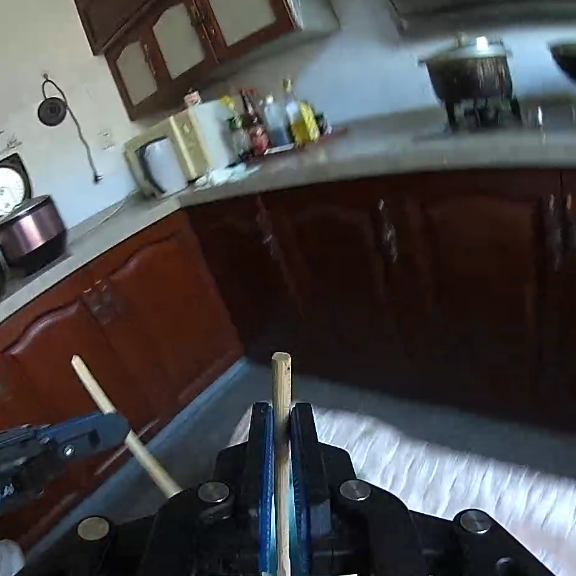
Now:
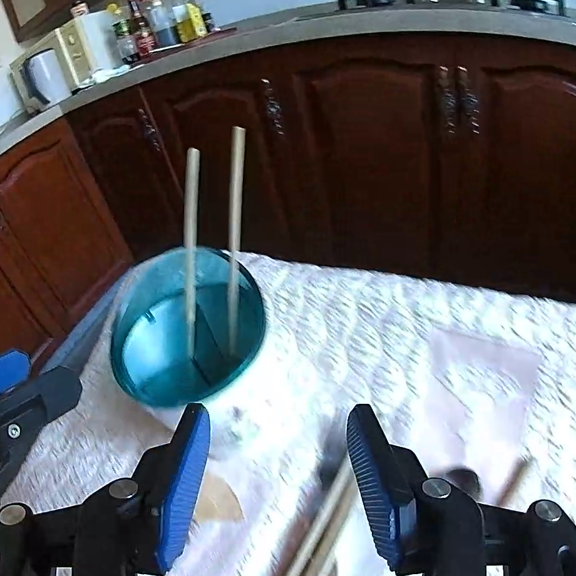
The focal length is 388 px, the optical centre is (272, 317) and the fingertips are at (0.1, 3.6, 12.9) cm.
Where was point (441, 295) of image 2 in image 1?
[522, 489]
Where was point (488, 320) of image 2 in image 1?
[556, 515]
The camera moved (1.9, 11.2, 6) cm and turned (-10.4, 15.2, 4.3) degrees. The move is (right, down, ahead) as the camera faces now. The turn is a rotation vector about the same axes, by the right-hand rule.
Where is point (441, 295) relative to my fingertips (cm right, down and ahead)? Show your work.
Match in image 1: (522, 489)
Lens distortion: too large to triangulate
Depth ≈ 31.6 cm
Right of the camera ≈ 14.8 cm
Down from the camera ≈ -1.9 cm
Offset = (right, down, depth) - fingertips = (14.8, -1.9, 31.6) - (0.1, 3.6, 12.9) = (14.7, -5.5, 18.7) cm
Between the fingers? no
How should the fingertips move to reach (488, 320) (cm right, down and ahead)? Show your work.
Match in image 1: (556, 515)
Lens distortion: too large to triangulate
Depth ≈ 29.0 cm
Right of the camera ≈ 18.2 cm
Down from the camera ≈ 0.2 cm
Offset = (right, down, depth) - fingertips = (18.2, 0.2, 29.0) - (0.1, 3.6, 12.9) = (18.1, -3.4, 16.1) cm
Between the fingers? no
